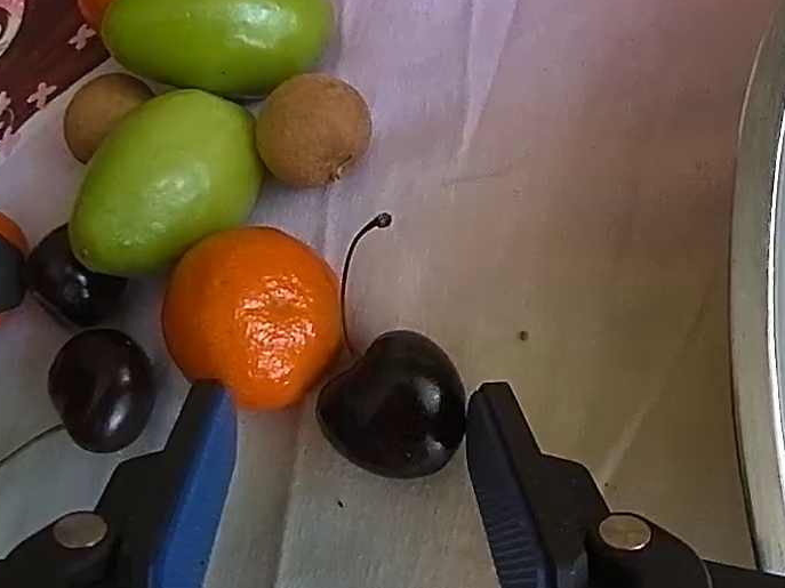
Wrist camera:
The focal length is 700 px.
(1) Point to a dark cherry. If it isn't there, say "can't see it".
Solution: <394, 420>
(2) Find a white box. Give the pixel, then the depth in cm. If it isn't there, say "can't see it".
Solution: can't see it
